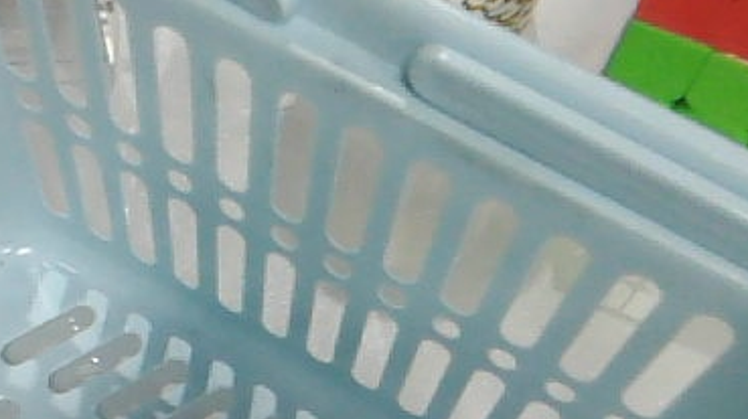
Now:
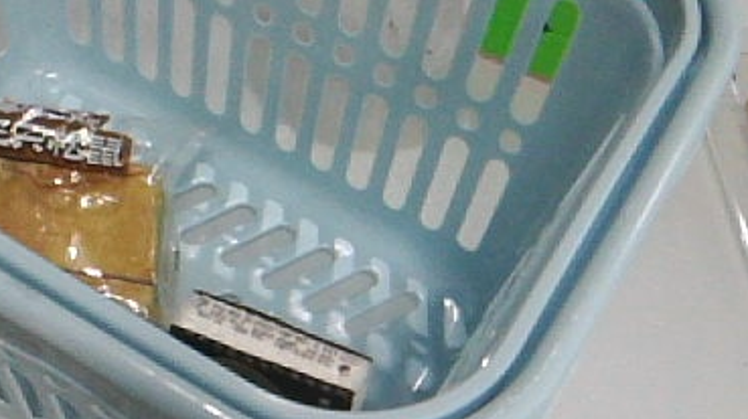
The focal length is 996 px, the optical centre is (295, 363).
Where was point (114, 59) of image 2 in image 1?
[101, 237]
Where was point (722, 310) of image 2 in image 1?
out of view
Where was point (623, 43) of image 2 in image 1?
out of view
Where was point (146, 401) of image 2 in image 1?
out of view
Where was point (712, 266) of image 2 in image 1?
out of view
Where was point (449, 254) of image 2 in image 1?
out of view
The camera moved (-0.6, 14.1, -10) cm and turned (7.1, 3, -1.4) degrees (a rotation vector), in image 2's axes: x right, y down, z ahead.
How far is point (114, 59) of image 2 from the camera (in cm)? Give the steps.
Match in image 1: (101, 237)
Lens distortion: small
Corrected for the turn = (101, 237) rotated by (-7.1, -3, 1.4) degrees = (50, 355)
Shift in y = 355 - 59 = 296 px
Pixels from centre = 355 - 363 = -8 px
Depth = (focal length * move down - pixels from centre * move ahead) / shift = (996 * 14.1 - (-8) * (-10)) / 296 = (14043.6 - 80) / 296 = 13963.6 / 296 = 47.2 cm
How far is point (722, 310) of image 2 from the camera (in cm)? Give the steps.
Match in image 1: out of view, so can't triangulate
Depth: about 47.3 cm
